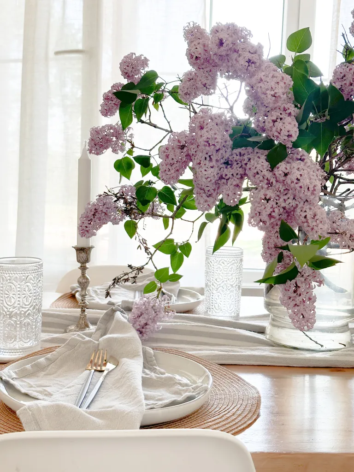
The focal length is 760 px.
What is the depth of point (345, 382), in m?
1.219
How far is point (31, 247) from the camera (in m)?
2.734
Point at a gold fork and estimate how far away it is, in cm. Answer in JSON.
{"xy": [91, 369], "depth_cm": 116.5}
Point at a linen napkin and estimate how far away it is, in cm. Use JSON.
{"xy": [123, 292], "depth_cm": 169.3}
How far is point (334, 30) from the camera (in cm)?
256.9
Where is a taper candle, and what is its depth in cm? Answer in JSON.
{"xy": [83, 190], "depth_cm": 137.8}
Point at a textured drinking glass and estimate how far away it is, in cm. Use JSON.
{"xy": [223, 281], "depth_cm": 152.6}
